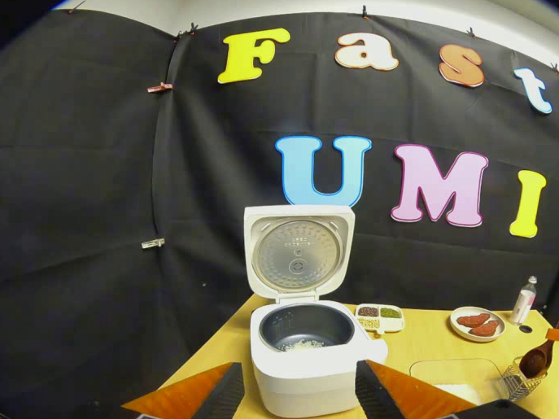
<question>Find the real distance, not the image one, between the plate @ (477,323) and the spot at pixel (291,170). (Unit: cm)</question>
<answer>Around 88.3 centimeters, point to point.</answer>
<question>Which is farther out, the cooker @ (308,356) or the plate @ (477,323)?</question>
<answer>the plate</answer>
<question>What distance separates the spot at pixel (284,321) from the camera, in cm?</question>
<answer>About 57.3 centimeters from the camera.</answer>
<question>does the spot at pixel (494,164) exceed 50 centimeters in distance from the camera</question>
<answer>yes</answer>
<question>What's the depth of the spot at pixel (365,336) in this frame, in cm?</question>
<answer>About 43.9 centimeters from the camera.</answer>
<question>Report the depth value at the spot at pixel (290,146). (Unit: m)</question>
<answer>Maybe 0.906 meters.</answer>
